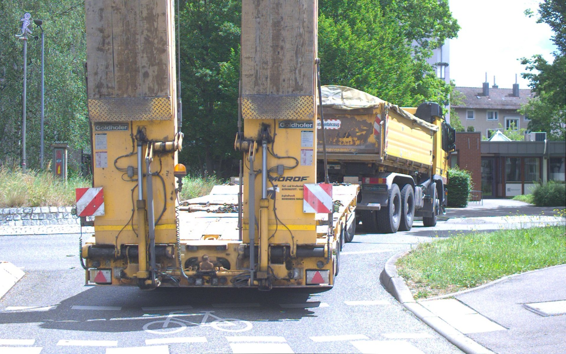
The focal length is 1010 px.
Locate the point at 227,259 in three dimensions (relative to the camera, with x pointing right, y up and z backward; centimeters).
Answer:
(-53, -85, -1001)

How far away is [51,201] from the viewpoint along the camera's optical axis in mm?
22636

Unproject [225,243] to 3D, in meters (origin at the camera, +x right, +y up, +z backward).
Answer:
(-0.56, -0.70, -10.12)

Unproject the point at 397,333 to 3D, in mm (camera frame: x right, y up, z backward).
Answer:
(1067, -1455, -9235)

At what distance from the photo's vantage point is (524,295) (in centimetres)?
1077

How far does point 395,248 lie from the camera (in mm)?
17303

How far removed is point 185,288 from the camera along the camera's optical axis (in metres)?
9.99

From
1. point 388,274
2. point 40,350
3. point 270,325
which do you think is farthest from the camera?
point 388,274

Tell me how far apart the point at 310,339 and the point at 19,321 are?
2.80 meters

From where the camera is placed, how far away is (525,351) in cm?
798

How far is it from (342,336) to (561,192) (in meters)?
42.3

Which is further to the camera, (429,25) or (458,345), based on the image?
(429,25)

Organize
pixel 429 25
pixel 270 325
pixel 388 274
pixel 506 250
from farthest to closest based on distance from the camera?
1. pixel 429 25
2. pixel 506 250
3. pixel 388 274
4. pixel 270 325

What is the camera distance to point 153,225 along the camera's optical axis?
32.2 ft

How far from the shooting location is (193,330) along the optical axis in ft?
30.4

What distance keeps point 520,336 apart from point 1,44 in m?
40.4

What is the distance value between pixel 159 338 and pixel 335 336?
1575 millimetres

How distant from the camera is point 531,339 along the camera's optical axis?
27.8 feet

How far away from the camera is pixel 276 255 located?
9.80 m

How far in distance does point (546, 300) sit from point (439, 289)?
1.30 m

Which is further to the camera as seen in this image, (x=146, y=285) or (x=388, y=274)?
(x=388, y=274)

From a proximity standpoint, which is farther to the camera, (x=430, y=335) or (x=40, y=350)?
(x=430, y=335)

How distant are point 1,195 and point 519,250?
1229 centimetres
